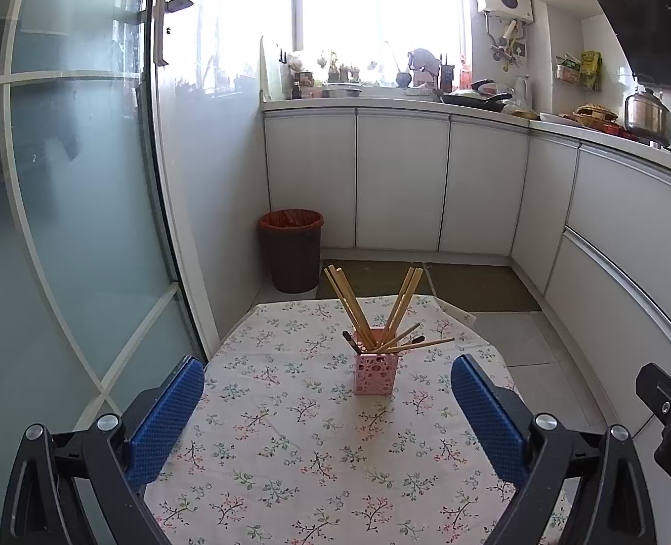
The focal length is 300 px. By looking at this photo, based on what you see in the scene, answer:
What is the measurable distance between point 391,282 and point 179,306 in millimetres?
990

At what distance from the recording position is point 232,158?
938 mm

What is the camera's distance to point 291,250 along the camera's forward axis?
118.1cm

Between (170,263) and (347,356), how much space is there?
386 mm

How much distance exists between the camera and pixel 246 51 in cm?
90.6

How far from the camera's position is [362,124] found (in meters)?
1.171

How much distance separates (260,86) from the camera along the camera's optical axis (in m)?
1.104

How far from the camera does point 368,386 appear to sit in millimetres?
507

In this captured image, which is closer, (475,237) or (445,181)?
(445,181)

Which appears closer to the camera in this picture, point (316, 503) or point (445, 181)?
point (316, 503)

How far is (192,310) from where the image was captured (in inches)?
21.47

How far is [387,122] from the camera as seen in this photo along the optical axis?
1160 mm

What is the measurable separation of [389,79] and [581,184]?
1.289m

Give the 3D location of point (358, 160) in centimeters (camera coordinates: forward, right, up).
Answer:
(125.3, 10.0, 48.4)

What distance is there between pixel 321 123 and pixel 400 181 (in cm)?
42.7

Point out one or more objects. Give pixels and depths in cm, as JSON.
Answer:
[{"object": "floral tablecloth", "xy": [319, 445], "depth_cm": 42.4}, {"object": "pink holder", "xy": [376, 373], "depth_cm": 49.2}]

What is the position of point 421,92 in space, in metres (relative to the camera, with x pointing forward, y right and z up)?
(1.437, 0.485, 1.004)

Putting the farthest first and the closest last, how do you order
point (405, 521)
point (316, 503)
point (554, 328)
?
point (554, 328) → point (316, 503) → point (405, 521)
